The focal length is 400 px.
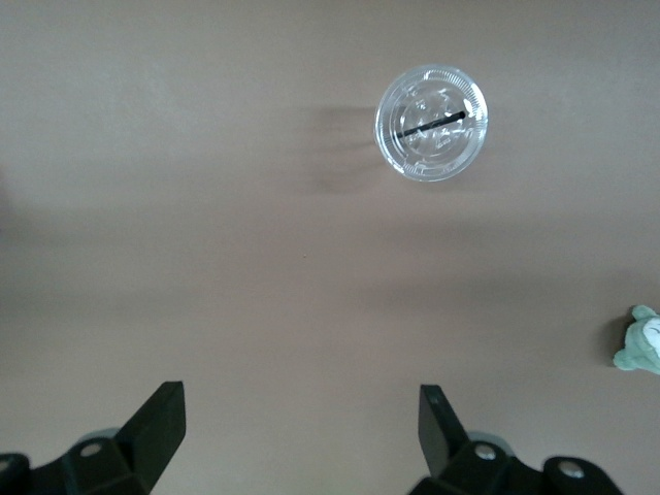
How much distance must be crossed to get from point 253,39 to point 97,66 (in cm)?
18.3

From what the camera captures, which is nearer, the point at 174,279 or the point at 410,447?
the point at 174,279

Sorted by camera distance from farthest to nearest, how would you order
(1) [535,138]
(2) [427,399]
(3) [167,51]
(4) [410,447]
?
(4) [410,447] > (1) [535,138] > (3) [167,51] > (2) [427,399]

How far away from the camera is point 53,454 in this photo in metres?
0.584

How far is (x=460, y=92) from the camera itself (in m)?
0.347

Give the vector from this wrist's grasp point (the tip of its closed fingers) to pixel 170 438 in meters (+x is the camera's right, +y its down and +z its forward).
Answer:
(-0.045, 0.006, -0.027)

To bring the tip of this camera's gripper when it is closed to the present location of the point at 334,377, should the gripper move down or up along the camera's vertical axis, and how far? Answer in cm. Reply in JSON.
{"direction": "down", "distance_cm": 12.3}

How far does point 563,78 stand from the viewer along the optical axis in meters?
0.473

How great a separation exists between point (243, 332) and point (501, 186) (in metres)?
0.389

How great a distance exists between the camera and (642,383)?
57.9 centimetres

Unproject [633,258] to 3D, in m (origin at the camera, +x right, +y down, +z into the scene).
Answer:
(0.405, 0.012, 0.531)

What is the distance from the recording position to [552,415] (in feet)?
1.934

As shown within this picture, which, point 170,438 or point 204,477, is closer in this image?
point 170,438

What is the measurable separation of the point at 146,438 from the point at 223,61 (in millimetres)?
443

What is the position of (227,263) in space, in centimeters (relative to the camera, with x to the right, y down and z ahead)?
(-13.7, 1.9, 51.8)

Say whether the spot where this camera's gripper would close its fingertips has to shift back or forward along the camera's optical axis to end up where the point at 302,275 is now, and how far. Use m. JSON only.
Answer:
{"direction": "forward", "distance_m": 0.362}

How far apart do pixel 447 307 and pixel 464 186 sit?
0.165 metres

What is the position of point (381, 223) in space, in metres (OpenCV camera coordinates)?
(0.062, -0.033, 0.511)

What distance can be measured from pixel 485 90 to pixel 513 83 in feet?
0.112

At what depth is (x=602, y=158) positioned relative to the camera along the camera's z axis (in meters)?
0.498

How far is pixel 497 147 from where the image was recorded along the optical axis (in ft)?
1.613

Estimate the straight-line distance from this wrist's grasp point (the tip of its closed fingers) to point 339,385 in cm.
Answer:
42.6

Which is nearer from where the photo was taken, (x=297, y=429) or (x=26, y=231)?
(x=26, y=231)

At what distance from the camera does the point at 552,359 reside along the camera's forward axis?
0.566 m

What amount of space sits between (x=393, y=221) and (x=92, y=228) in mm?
383

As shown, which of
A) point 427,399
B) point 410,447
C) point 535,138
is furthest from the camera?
point 410,447

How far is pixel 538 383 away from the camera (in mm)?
575
